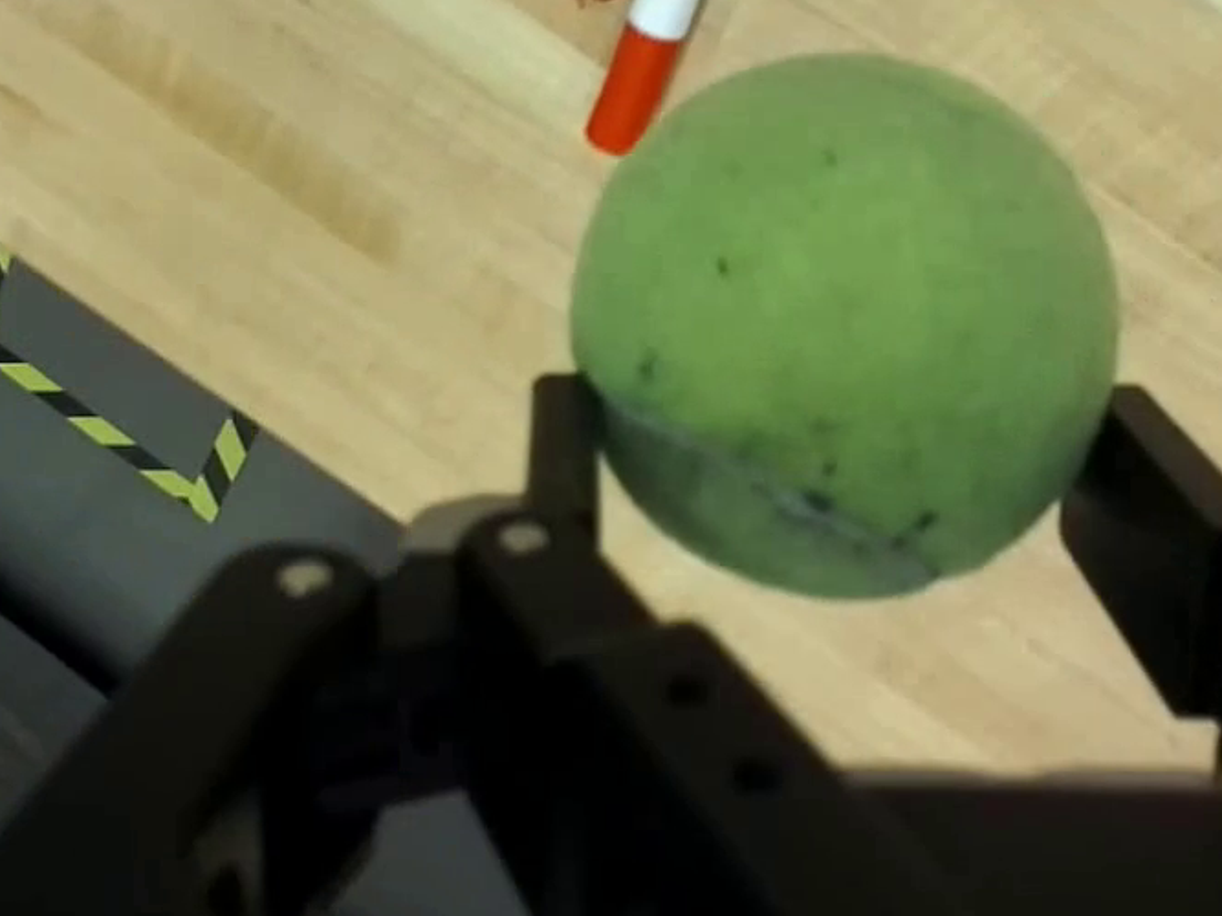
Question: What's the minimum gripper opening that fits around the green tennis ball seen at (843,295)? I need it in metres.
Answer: 0.057 metres

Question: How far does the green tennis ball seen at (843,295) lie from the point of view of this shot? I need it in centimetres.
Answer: 13.6 centimetres

